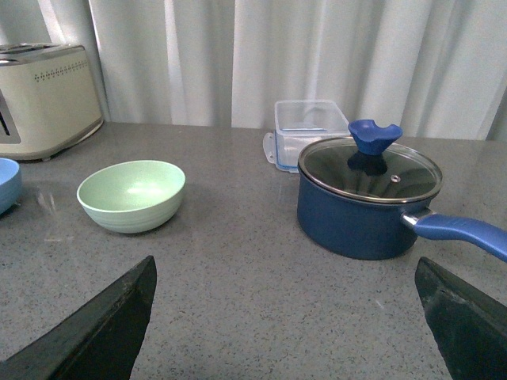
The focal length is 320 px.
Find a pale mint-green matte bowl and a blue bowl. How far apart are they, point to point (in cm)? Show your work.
Pale mint-green matte bowl: at (131, 197), depth ≈ 46.4 cm
Blue bowl: at (9, 168), depth ≈ 45.7 cm
Gap in the image plane ≈ 18.2 cm
Depth gap = 46.4 - 45.7 = 0.7 cm
Distance = √(gap in the image plane² + depth gap²) = √(18.2² + 0.7²) = 18.2 cm
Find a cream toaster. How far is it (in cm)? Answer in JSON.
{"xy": [50, 107], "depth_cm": 58.0}
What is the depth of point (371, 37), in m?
0.66
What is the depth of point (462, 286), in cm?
8.3
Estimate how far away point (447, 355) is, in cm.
8.6
